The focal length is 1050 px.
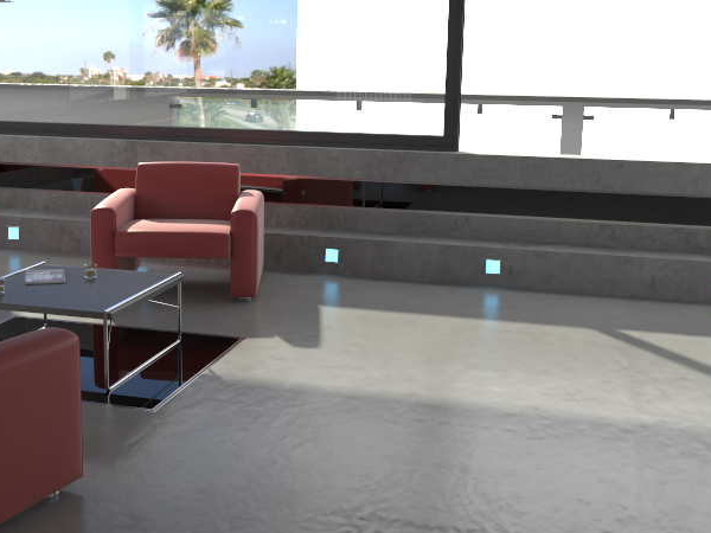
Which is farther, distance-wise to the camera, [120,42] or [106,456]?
[120,42]

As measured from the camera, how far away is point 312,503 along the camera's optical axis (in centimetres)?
420

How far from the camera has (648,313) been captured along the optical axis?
24.4 ft

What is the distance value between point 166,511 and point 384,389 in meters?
1.82

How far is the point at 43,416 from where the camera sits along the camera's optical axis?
3.95 metres

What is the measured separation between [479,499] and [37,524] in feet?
5.73

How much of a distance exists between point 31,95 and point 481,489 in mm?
6509

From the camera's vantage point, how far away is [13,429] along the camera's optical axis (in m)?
3.80

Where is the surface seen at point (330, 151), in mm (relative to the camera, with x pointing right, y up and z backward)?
(-211, 948, -8617)

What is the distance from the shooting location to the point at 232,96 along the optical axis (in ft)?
29.2

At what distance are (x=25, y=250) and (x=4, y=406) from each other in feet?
18.2

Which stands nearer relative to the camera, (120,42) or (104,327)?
(104,327)

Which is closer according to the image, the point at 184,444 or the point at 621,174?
the point at 184,444

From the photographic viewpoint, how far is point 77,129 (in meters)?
9.23

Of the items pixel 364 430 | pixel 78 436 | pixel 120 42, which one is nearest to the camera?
pixel 78 436

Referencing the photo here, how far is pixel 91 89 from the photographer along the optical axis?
919 cm

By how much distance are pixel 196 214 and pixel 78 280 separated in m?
2.00

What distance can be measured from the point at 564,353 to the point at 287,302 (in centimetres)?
203

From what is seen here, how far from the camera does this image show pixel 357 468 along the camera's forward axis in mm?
4570

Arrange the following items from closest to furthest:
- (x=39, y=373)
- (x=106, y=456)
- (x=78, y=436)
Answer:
(x=39, y=373) < (x=78, y=436) < (x=106, y=456)

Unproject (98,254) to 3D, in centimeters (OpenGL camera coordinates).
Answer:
(-180, 9, -728)

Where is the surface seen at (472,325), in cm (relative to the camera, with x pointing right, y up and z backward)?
(76, -38, -699)

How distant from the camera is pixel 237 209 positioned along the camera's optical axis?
7.30m
